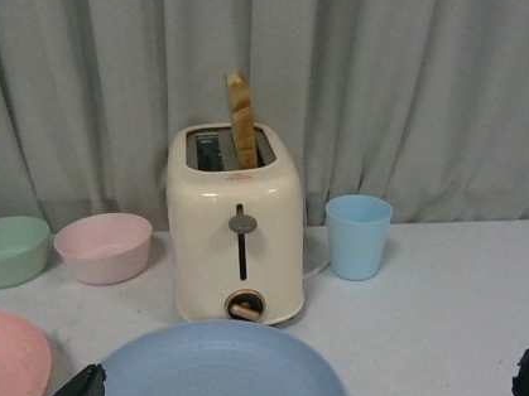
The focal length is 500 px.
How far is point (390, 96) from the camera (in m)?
0.587
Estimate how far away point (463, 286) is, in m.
0.592
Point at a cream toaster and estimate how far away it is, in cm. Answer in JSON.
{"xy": [236, 217], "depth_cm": 44.1}
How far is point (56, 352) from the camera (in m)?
0.495
